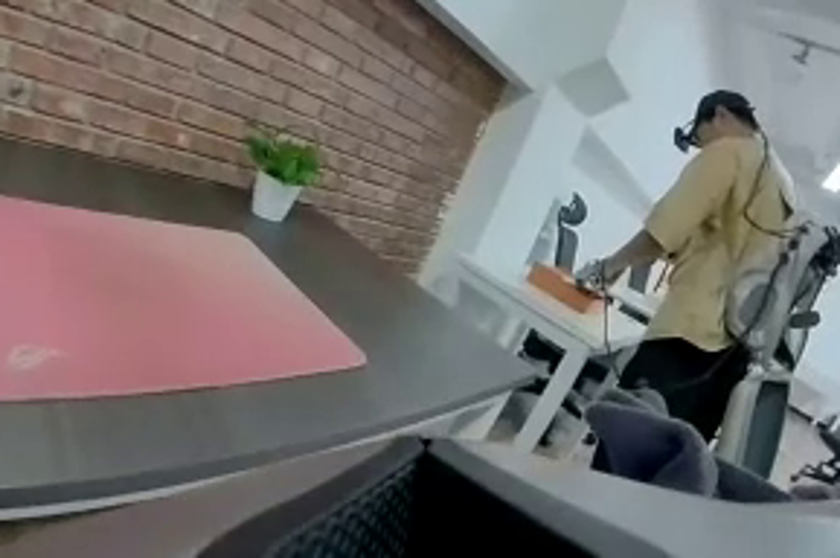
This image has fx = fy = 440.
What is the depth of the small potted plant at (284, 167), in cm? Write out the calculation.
True size ≈ 17.3 cm
Opposite edges: (282, 136), (289, 211)
Apparent size = √((289 − 282)² + (211 − 136)²) = 75 px
Depth = focal length × true size ÷ apparent size = 440 × 17.3 ÷ 75 = 101.5 cm
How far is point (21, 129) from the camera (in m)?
0.68
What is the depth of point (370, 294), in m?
0.82
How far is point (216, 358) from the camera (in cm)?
42.4
